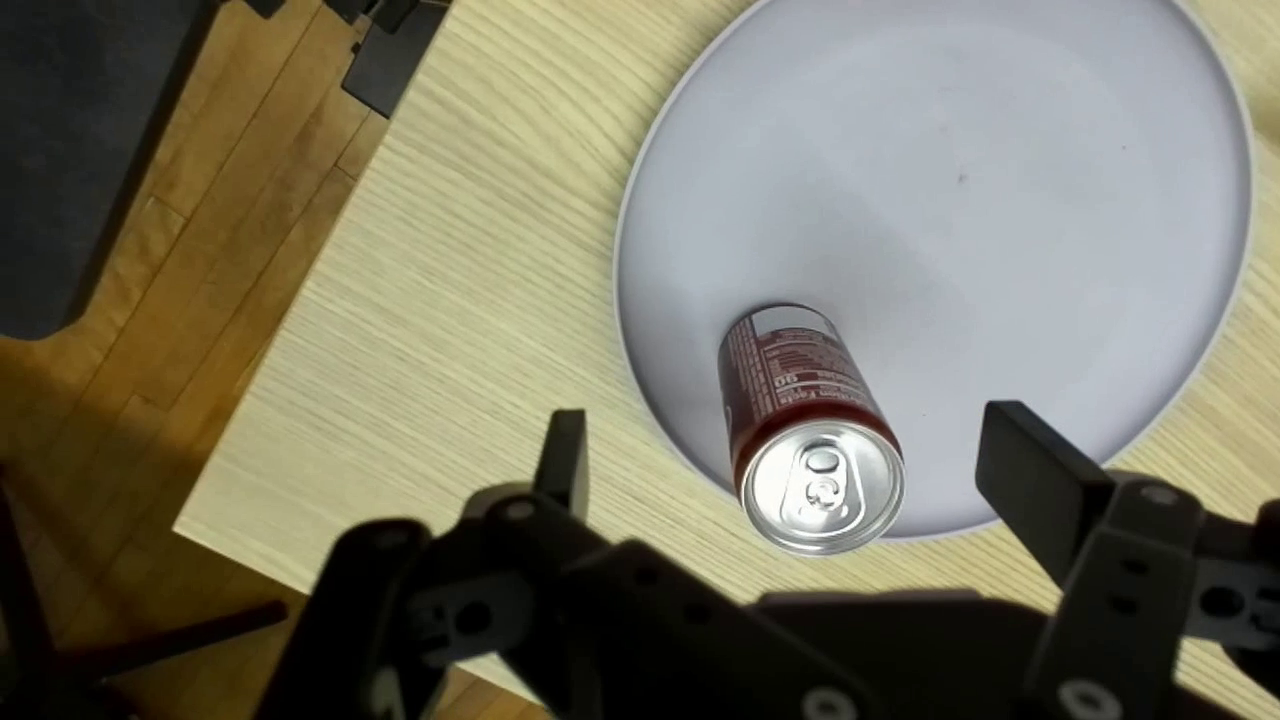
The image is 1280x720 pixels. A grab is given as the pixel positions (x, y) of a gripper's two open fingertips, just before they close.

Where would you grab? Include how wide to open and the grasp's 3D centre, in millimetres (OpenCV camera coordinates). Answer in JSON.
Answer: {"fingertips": [[704, 473], [908, 403]], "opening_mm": 78, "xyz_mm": [57, 32, 266]}

